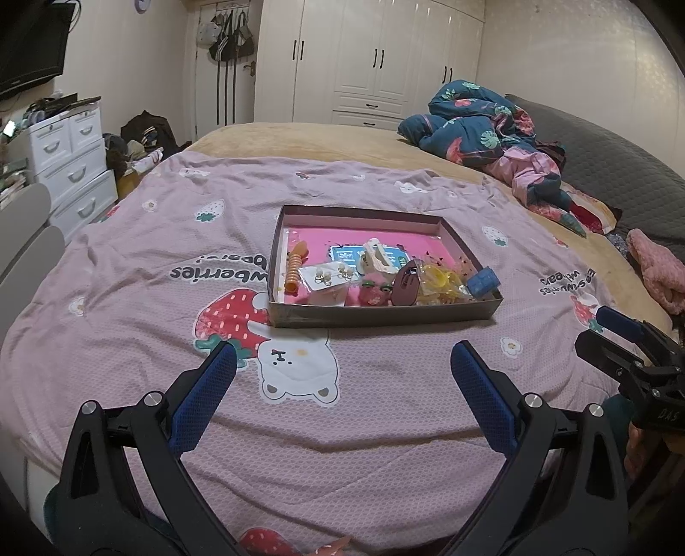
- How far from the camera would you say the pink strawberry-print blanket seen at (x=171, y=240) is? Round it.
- Its depth is about 14 inches.
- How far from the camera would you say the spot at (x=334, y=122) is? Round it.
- Its depth is about 94 inches.
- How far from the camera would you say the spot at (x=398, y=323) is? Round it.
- Its depth is about 12 inches.
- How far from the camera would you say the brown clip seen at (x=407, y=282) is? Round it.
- Its depth is about 12 inches.
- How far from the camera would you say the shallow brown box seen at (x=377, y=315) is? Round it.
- Its depth is about 11 inches.
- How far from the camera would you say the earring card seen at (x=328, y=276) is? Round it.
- Its depth is about 12 inches.
